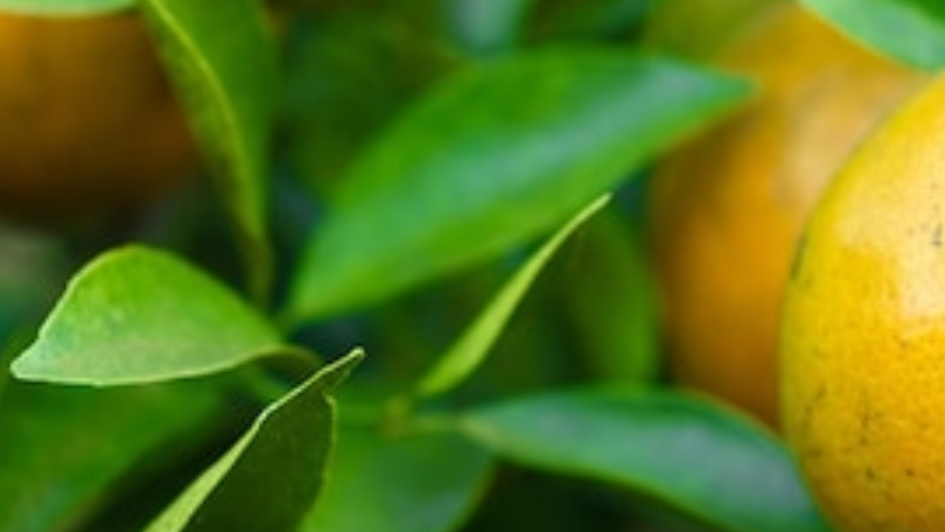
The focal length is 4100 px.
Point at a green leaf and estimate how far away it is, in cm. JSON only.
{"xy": [495, 166], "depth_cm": 48.6}
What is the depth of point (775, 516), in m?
0.458
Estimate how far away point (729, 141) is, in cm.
49.3
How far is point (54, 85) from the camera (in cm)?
49.6
